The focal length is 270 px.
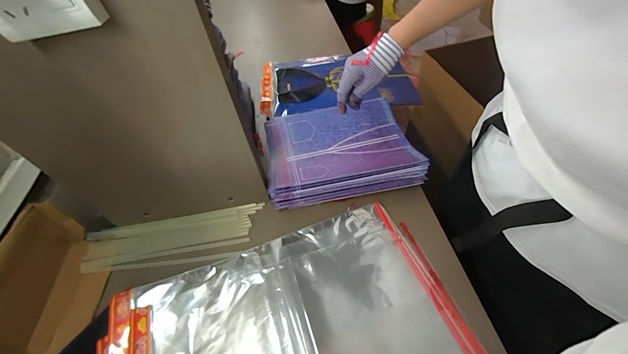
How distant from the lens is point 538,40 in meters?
0.191

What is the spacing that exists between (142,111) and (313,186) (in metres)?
0.283

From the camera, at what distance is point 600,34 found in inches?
5.82

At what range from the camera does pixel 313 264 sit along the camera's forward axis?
45.1cm

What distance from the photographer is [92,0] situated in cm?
24.4

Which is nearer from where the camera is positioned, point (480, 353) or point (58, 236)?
point (480, 353)

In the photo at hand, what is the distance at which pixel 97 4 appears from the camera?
0.248 m

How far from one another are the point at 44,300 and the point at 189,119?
38.9cm

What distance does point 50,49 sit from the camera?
271mm

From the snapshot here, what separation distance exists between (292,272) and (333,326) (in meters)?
0.101

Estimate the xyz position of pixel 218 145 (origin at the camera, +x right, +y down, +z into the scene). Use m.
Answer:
(-0.160, -0.053, 0.451)

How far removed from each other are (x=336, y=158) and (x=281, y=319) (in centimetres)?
30.4

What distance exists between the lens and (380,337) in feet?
1.261

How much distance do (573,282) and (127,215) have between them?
0.775 meters

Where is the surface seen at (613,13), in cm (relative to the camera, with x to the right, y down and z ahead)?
(15.8, -8.6, 14.2)

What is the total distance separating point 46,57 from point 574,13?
0.454 m

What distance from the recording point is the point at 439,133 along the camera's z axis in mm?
1053

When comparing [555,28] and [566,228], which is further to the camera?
[566,228]

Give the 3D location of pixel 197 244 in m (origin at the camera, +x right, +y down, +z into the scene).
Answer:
(-0.215, 0.123, 0.493)

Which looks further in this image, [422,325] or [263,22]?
[263,22]

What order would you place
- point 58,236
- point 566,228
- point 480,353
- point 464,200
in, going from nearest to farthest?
point 566,228 → point 480,353 → point 58,236 → point 464,200

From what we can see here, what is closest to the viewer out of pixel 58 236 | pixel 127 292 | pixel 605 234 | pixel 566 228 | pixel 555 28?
pixel 555 28

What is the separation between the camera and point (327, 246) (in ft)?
1.517
